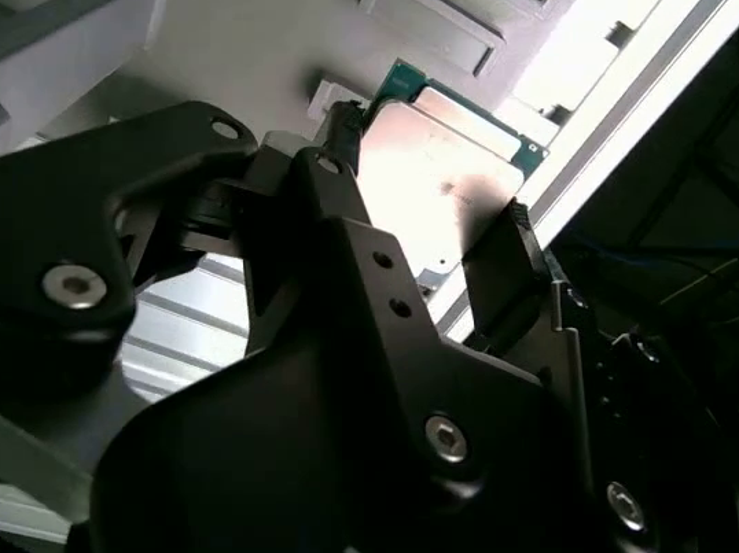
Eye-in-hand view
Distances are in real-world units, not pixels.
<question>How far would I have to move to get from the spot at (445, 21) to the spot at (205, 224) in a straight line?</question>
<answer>about 5.8 inches</answer>
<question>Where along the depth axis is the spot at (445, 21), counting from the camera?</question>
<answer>about 8.2 inches</answer>
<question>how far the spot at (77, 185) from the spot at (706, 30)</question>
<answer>about 9.8 inches</answer>
